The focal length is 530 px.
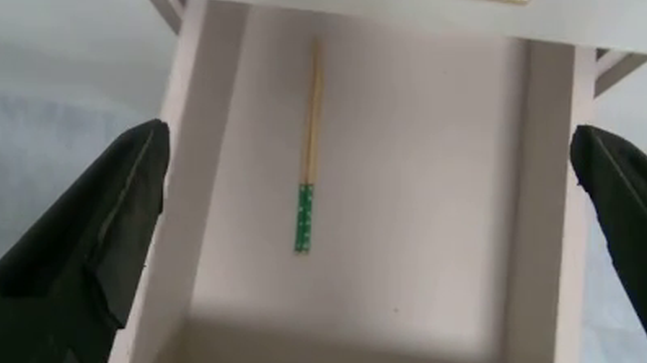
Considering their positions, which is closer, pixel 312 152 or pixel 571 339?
pixel 571 339

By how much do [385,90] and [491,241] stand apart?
0.648ft

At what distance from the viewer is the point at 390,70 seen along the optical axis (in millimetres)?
573

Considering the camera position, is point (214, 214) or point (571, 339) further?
point (214, 214)

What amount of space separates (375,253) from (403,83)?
0.18m

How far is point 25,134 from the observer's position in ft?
3.24

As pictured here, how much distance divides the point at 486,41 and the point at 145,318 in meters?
0.43

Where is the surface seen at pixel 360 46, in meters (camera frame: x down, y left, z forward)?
(-0.148, -0.040, 0.576)

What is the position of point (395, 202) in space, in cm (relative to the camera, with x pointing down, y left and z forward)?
(2.3, -7.6, 57.6)

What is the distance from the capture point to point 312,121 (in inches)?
22.94

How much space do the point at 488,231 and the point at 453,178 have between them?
6.7 cm

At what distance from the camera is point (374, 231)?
572mm

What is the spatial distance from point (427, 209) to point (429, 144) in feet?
0.23

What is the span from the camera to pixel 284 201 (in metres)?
0.58

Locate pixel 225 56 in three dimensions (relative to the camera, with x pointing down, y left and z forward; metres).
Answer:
(-0.126, 0.099, 0.528)

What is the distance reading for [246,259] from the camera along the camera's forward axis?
56.6 centimetres

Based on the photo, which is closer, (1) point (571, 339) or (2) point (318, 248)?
(1) point (571, 339)

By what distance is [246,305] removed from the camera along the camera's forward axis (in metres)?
0.56

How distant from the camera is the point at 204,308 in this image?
0.56 m

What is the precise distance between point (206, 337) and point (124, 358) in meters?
0.13

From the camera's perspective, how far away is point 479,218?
0.57 m
